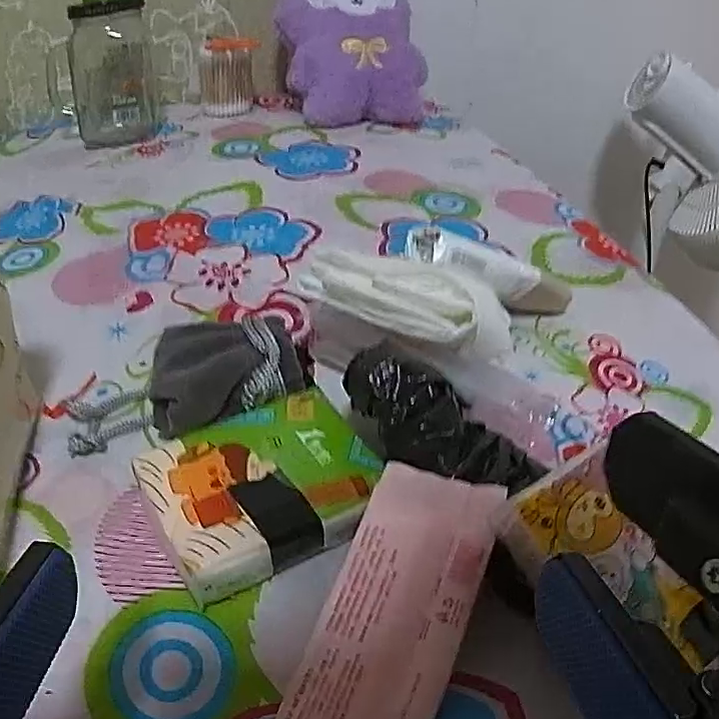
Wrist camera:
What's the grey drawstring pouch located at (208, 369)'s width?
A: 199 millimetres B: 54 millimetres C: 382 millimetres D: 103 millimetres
B
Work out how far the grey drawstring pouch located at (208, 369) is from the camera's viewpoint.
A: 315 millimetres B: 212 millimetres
B
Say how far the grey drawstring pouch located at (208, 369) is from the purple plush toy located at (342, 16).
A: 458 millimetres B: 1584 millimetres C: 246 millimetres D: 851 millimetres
A
